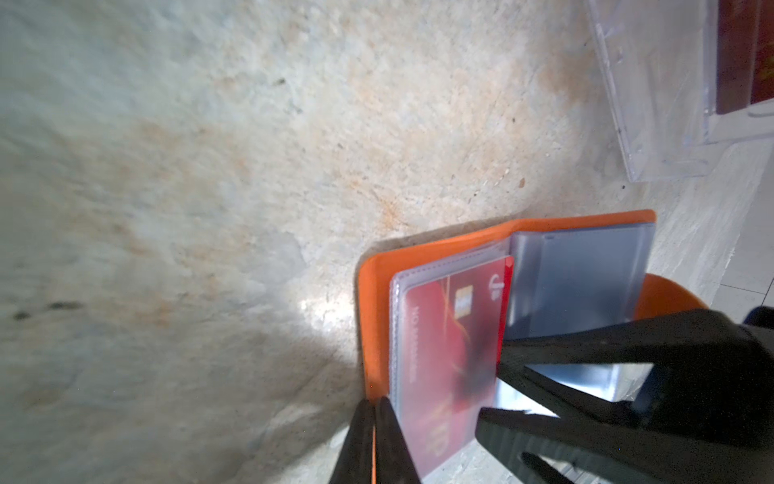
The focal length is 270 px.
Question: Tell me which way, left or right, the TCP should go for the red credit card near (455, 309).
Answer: right

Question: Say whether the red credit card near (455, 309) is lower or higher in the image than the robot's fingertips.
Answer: higher

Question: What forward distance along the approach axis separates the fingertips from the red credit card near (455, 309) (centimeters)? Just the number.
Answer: 1.7

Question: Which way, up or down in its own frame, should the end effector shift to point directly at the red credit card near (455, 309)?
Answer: up

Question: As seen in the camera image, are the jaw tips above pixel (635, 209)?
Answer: no

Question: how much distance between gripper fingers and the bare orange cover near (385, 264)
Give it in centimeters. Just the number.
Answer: 5.0

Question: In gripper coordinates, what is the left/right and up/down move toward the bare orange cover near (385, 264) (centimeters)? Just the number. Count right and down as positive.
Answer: (0.5, -4.8)

